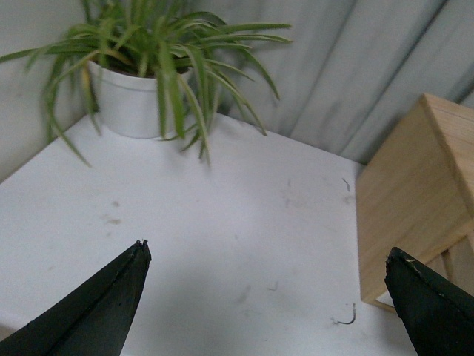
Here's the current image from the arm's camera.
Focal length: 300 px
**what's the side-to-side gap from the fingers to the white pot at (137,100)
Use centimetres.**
Left by 16.1 cm

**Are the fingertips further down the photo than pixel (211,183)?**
Yes

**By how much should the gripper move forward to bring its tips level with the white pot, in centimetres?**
37.7 cm

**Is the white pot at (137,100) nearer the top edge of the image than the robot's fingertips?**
Yes

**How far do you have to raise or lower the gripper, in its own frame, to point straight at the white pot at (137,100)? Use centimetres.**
Down by 4.8 cm

